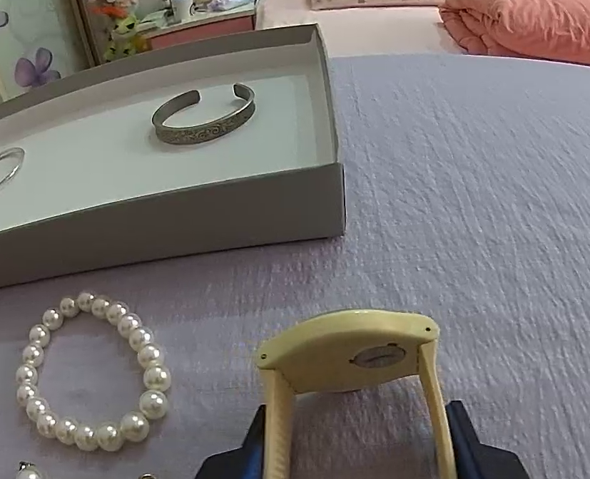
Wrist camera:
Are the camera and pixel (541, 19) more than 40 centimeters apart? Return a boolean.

True

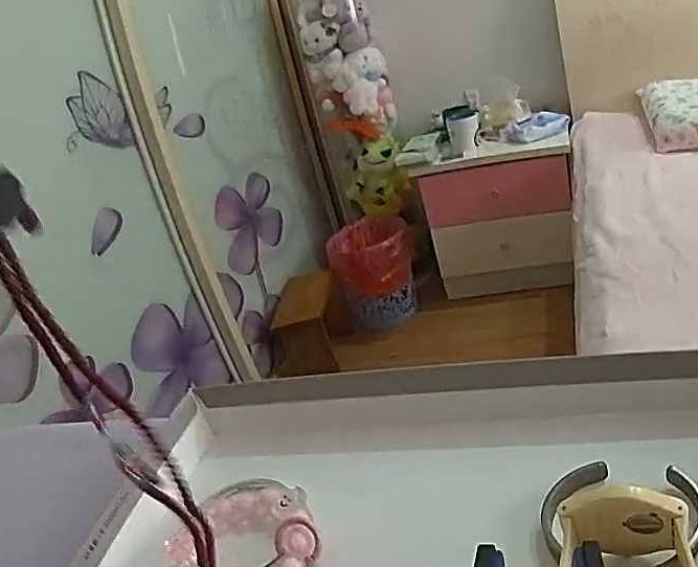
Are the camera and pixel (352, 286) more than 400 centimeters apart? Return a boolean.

False

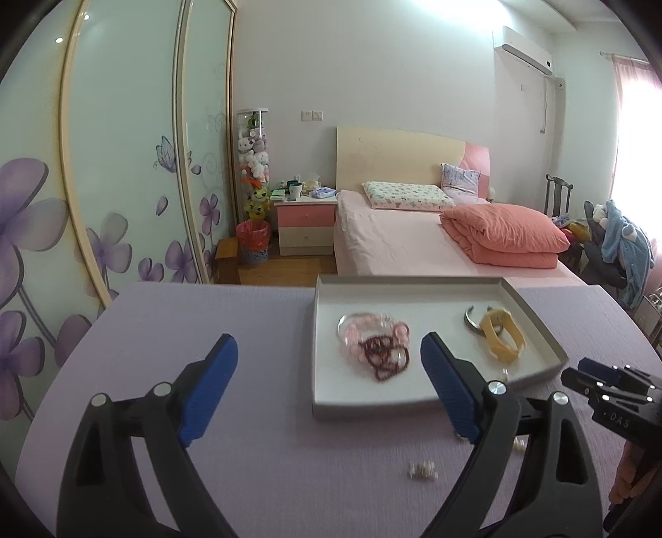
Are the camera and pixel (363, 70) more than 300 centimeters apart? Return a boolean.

False

